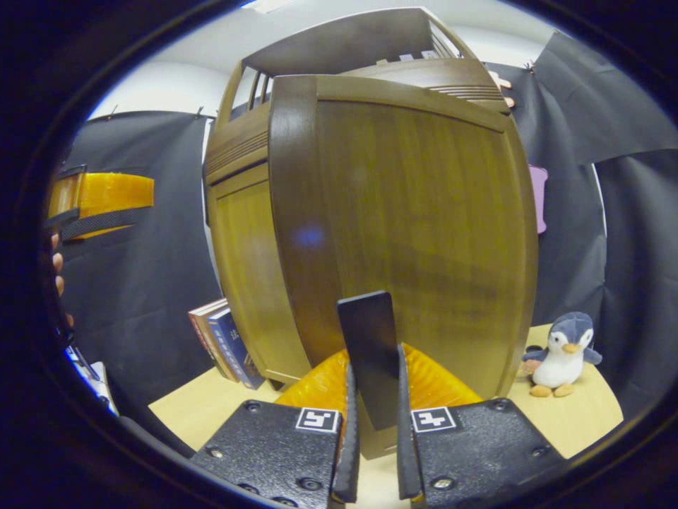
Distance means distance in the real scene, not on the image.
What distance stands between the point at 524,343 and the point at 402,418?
0.33 meters

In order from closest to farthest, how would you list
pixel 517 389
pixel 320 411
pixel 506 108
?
pixel 320 411
pixel 506 108
pixel 517 389

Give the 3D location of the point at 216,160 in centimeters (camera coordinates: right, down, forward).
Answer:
(-25.6, -21.0, 37.4)

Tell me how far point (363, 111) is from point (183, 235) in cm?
106.4

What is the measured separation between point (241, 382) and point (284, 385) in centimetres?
15.4

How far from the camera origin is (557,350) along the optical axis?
0.25m

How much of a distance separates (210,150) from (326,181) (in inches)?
15.64

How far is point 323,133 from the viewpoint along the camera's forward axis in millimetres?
141

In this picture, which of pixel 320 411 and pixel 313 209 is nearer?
pixel 320 411

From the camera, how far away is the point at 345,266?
0.16 m

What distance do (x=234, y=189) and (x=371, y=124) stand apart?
31.4cm

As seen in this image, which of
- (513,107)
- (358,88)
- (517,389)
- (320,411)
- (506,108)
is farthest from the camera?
(513,107)

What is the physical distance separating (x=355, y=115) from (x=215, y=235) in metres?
0.39

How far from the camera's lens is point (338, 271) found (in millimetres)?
156

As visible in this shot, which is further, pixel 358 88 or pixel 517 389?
pixel 517 389

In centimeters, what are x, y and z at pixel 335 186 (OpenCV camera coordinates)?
(-0.3, -5.2, 14.8)

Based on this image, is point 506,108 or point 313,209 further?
point 506,108

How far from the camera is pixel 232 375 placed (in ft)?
1.84

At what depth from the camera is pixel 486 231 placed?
0.20 meters

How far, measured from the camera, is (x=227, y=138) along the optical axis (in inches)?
14.23

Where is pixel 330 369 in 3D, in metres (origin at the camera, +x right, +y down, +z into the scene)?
(-0.007, 0.073, 0.113)

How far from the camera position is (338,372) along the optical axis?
0.11m

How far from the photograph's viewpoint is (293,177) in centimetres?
13.9
